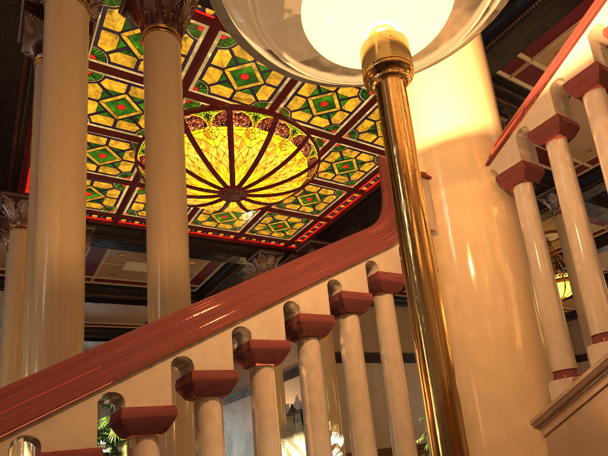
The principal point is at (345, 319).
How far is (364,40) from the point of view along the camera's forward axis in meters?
0.87

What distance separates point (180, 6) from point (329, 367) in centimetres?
716

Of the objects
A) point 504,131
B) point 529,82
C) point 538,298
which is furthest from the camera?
point 529,82

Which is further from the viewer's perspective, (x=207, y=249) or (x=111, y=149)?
(x=207, y=249)

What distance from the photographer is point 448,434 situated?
0.67 m

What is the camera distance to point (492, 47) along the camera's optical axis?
6478mm

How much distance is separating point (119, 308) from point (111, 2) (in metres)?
10.7

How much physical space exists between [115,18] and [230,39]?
4.12ft

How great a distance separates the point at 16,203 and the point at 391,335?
8.82 meters

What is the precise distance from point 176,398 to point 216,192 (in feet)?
16.9

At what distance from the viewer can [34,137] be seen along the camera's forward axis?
192 inches

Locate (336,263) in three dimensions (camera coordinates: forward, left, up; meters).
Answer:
(1.32, 0.02, 0.14)

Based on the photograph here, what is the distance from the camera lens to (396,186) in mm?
775

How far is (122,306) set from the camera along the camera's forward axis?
14864mm

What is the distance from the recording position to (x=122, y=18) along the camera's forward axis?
5.72m

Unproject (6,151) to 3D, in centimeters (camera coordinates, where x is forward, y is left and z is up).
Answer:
(718, 474, 235)

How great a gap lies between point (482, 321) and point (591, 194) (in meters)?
11.0

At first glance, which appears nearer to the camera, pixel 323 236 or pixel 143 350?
pixel 143 350

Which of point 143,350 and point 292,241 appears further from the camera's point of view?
point 292,241

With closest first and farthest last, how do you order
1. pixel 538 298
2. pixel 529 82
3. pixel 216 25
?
pixel 538 298 → pixel 216 25 → pixel 529 82

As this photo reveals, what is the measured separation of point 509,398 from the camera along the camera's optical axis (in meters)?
1.40

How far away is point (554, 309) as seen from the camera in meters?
1.41

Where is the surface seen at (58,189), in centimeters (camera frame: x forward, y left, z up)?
(396, 221, 100)
